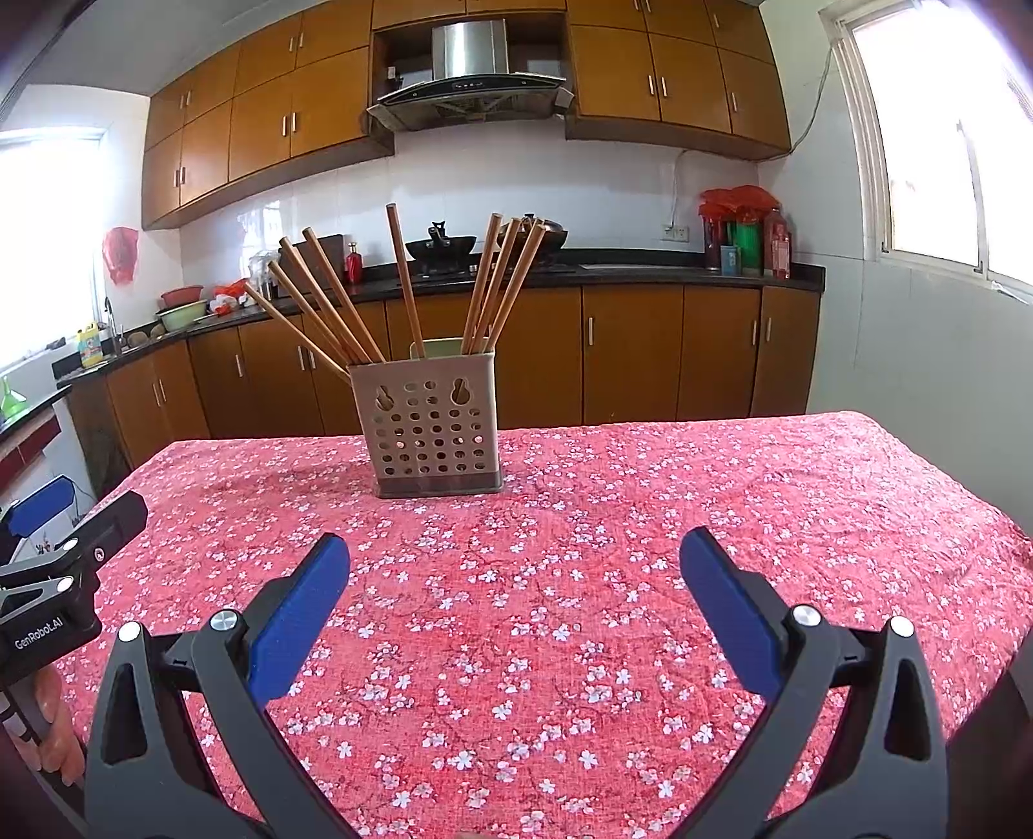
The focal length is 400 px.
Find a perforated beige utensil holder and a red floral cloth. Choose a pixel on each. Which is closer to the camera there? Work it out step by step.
Perforated beige utensil holder: pixel (428, 417), depth ≈ 35.4 cm
Red floral cloth: pixel (514, 665), depth ≈ 20.8 cm
Depths: 20.8 < 35.4
Closer: red floral cloth
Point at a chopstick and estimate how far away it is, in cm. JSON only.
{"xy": [482, 281], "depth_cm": 28.0}
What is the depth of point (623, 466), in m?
0.422
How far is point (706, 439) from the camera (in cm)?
47.0
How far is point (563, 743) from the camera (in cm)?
15.8
